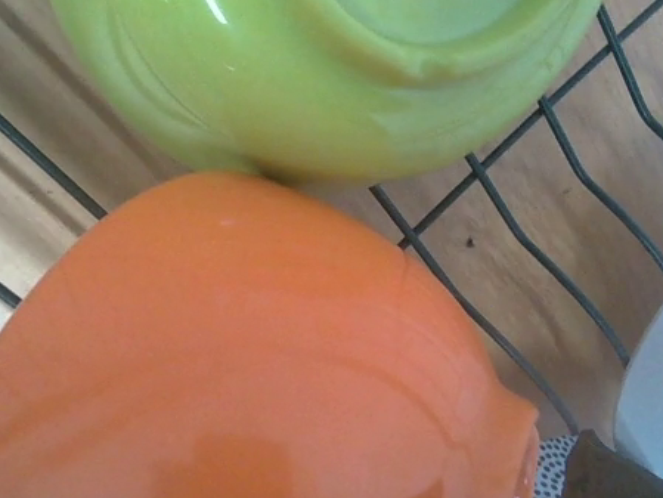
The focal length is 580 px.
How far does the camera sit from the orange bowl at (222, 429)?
About 6.8 cm
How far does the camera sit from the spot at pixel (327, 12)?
About 8.6 cm
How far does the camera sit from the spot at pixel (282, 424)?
About 7.0 cm
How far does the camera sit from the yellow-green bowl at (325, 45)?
About 9.0 cm
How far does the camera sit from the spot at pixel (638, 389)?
About 18.9 cm
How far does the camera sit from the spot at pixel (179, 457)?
About 6.6 cm
